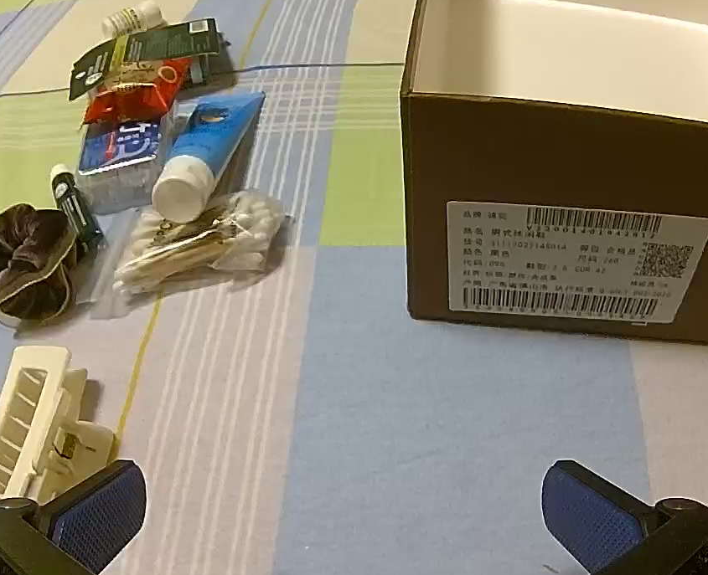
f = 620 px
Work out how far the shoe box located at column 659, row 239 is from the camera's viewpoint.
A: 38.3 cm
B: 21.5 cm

B

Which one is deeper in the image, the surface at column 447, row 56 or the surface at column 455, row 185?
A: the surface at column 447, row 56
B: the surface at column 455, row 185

A

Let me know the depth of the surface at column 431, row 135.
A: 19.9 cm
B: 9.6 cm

A

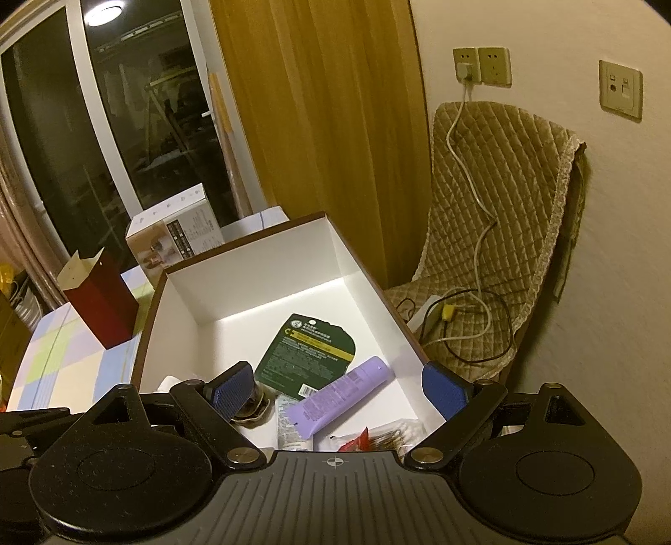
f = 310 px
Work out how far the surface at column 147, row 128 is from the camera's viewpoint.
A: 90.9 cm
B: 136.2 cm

B

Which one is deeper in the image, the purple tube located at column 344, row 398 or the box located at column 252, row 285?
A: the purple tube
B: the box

B

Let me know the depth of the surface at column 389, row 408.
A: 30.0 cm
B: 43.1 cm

A

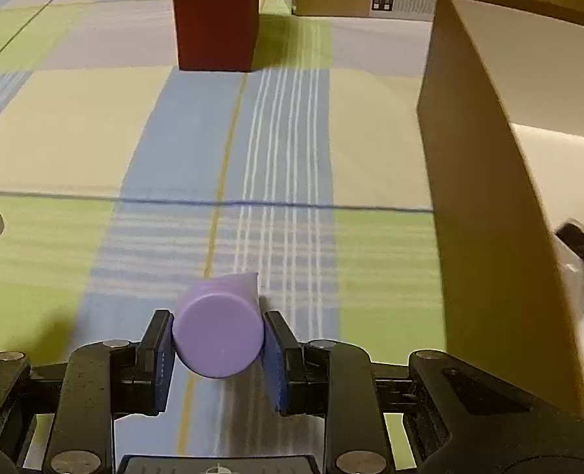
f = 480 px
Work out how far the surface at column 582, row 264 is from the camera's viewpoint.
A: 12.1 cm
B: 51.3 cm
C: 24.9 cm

C

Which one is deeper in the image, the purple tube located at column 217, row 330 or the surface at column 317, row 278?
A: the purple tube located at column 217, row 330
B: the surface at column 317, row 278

B

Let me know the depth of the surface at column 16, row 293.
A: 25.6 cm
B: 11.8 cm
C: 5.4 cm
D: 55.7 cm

A

